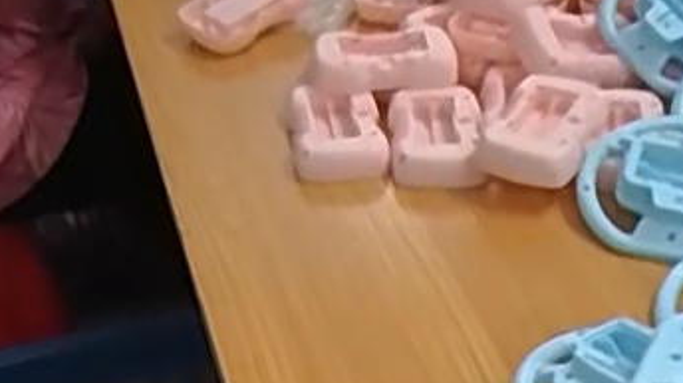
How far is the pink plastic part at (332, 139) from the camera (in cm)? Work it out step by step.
Endpoints: (289, 141), (388, 141)
Actual size: about 5.7 cm
Size in pixels = 388 - 289 = 99 px
Focal length: about 1140 px
Distance = focal length * actual size / size in pixels = 1140 * 5.7 / 99 = 65.6 cm
